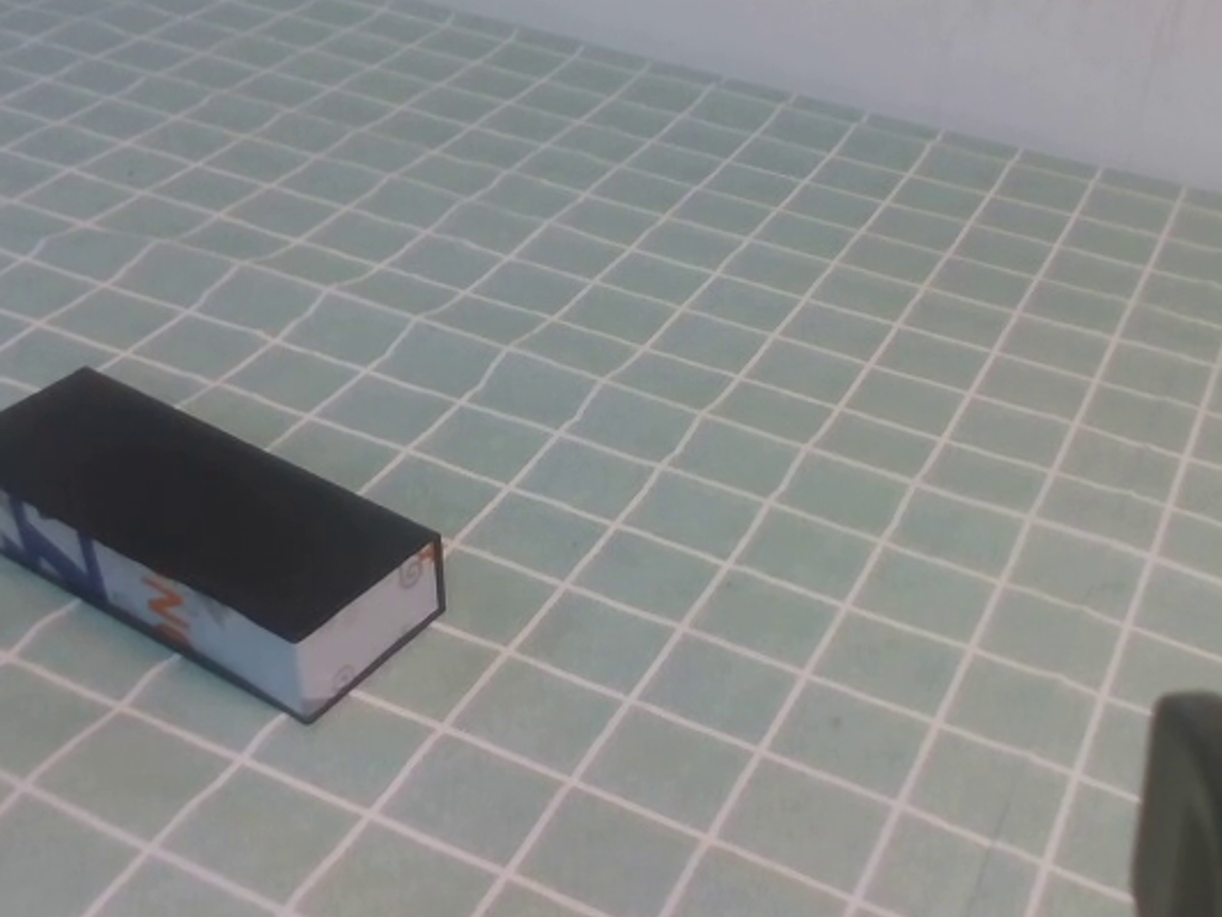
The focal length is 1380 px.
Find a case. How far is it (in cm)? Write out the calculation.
Pixel: (214, 543)
Edges: (161, 641), (253, 446)
Size in pixels = √((253 - 161)² + (641 - 446)²) = 216 px
Physical size ≈ 7.7 cm
Distance from the camera = focal length · physical size / size in pixels = 1380 · 7.7 / 216 = 49.2 cm
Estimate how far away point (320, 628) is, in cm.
43.2
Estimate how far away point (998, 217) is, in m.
0.750
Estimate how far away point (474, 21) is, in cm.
91.4
